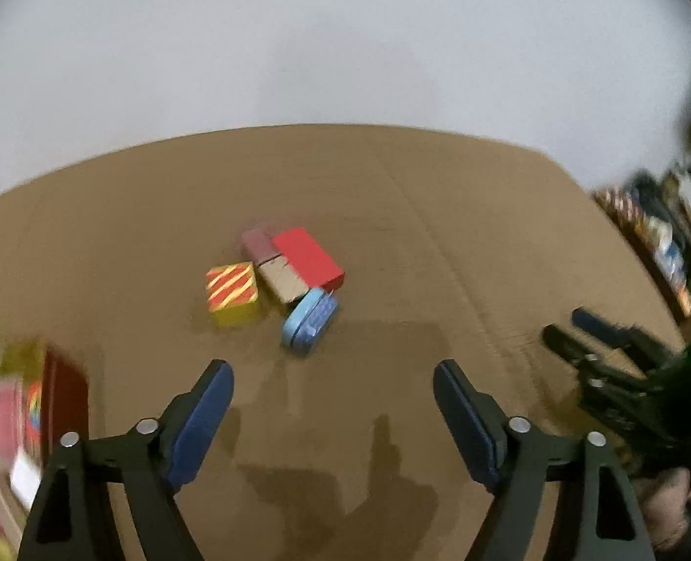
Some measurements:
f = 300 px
point 486,76 z distance from camera = 14.5 inches
extra camera distance point 361,26 compared to point 274,389 = 4.7 inches
point 315,484 to point 335,295 straight line = 5.0 inches
point 248,256 distance to camera = 8.9 inches
